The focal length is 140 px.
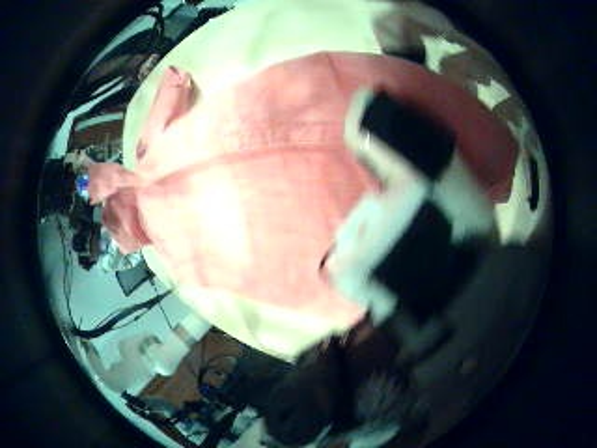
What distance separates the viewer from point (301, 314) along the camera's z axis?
170mm

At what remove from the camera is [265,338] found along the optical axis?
0.808 ft

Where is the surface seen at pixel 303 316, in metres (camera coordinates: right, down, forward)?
(0.013, 0.133, 0.171)

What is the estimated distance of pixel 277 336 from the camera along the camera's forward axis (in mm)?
224

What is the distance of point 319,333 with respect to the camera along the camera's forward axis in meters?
0.18

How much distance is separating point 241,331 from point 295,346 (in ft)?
0.48

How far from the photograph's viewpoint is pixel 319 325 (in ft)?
0.55

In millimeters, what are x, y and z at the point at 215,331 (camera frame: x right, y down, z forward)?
(-365, 520, 490)

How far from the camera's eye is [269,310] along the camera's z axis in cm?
19.2

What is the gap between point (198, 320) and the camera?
36.4 cm

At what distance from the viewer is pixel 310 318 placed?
6.60 inches

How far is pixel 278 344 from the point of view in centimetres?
23.9

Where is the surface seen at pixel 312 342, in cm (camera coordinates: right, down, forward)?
(3.3, 21.4, 19.5)
